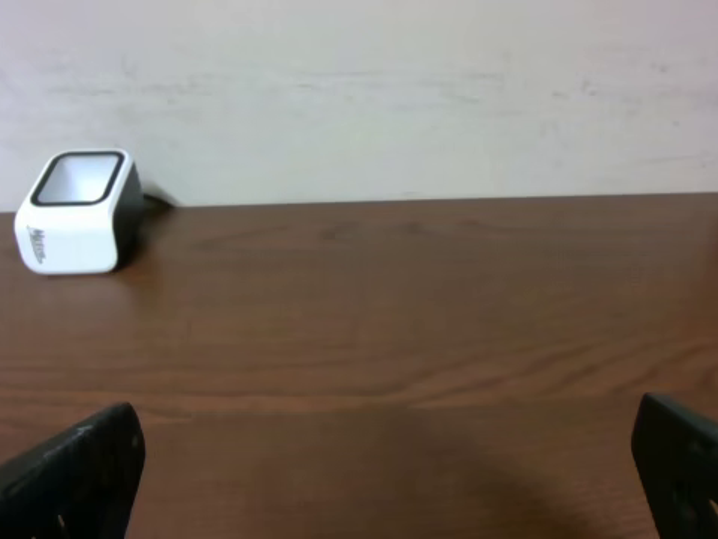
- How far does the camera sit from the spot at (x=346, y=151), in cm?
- 56.9 cm.
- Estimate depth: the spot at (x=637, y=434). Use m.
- 0.090 m.
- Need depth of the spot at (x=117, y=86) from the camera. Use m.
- 0.529 m.
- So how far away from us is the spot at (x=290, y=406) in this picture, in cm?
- 31.9 cm.
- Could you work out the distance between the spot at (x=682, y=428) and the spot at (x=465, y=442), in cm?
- 22.5 cm.
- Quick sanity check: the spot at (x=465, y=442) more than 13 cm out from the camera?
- Yes.
